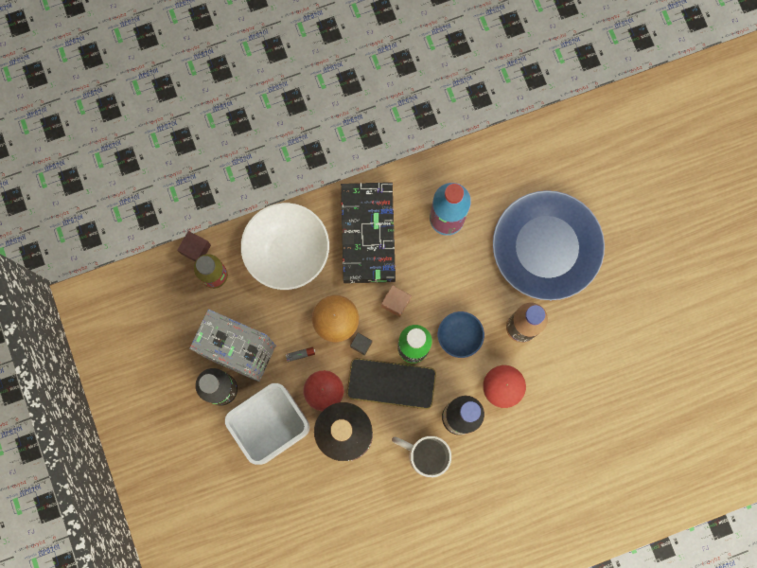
The depth of the mug at [428, 455] is 1.82 metres.
In camera coordinates, the box at [233, 345] has a depth of 1.69 metres.
The vector from the box at [233, 345] to the block at [396, 301] has a length of 0.30 metres.
The range from the camera to the battery at [300, 354] is 1.84 metres.
In the comparison between the point at [163, 165] and the point at [366, 282], the closer to the camera is the point at [366, 282].
From the viewpoint of this photo, the block at [396, 301] is 1.83 metres away.
The distance between the lens and the point at [358, 252] is 1.84 metres.
